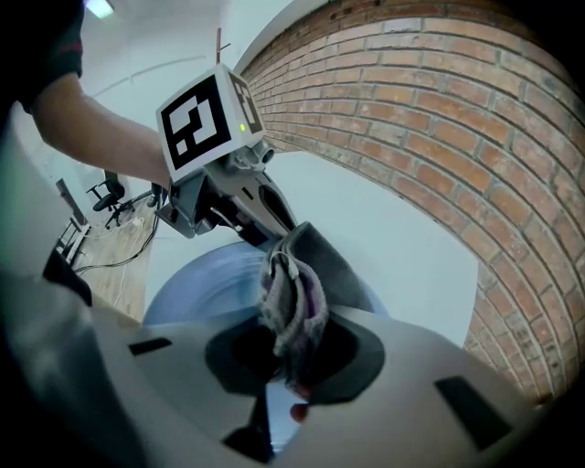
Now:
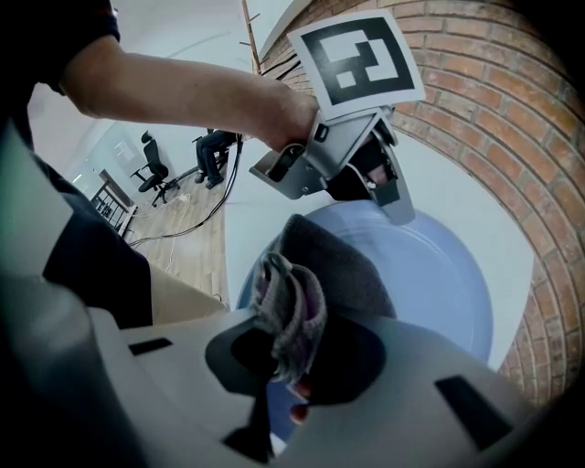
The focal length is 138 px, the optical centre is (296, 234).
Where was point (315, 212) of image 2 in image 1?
[206, 253]
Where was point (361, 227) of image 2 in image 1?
[253, 265]
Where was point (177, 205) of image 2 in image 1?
[130, 229]
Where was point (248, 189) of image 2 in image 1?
hidden
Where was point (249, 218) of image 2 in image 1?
[167, 255]
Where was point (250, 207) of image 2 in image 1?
[170, 244]
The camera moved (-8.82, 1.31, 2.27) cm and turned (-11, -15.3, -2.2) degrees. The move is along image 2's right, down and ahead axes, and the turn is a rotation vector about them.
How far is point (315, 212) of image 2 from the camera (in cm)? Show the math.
Same point in image 1: (206, 253)
Lens distortion: too large to triangulate
Depth by eye ≈ 15.4 cm
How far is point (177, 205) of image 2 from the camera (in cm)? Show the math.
Same point in image 1: (130, 229)
Lens distortion: too large to triangulate
Depth by eye ≈ 188.9 cm
